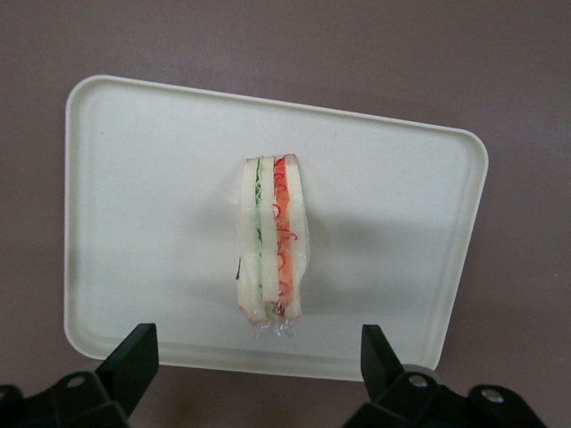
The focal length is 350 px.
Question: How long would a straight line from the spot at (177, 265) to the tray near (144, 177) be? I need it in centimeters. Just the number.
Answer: 8.8

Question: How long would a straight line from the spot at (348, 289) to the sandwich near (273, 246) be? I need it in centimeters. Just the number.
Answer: 12.5

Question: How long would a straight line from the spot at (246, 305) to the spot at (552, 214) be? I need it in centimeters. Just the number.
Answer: 31.6

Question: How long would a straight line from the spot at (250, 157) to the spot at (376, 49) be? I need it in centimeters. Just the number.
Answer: 14.6

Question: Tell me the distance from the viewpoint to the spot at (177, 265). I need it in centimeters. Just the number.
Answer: 33.2

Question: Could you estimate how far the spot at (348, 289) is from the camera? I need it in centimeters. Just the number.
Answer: 34.7

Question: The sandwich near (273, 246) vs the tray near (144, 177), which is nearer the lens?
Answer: sandwich

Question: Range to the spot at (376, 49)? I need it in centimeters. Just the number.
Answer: 30.3

